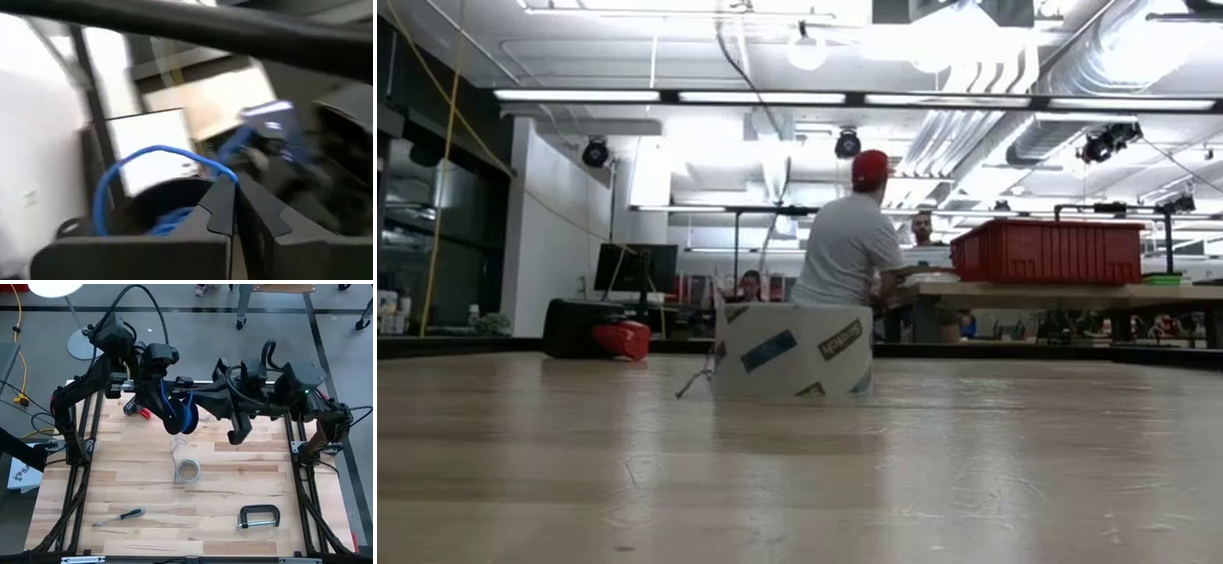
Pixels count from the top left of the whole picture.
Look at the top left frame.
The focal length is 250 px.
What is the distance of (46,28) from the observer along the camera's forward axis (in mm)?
489

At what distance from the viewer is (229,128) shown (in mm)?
3237

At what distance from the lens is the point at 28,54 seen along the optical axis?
8.543ft

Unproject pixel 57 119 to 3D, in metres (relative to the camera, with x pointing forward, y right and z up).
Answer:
(2.734, -1.330, 0.213)

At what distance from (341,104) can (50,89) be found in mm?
3033

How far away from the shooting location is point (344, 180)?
16.9cm

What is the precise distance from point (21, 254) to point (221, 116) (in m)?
2.46

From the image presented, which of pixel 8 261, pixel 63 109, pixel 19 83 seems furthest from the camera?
pixel 63 109

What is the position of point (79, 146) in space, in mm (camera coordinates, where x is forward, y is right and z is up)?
(2885, -1165, -65)

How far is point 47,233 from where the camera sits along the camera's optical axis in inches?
96.48

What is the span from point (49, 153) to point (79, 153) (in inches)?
12.64

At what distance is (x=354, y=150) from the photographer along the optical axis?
159mm

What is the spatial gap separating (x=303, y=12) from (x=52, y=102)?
295.7 centimetres

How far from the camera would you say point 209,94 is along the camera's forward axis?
3269 millimetres

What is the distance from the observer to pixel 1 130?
2.30 meters

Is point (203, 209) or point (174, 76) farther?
point (174, 76)

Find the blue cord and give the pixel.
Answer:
(161, 148)

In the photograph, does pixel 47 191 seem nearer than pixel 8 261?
No
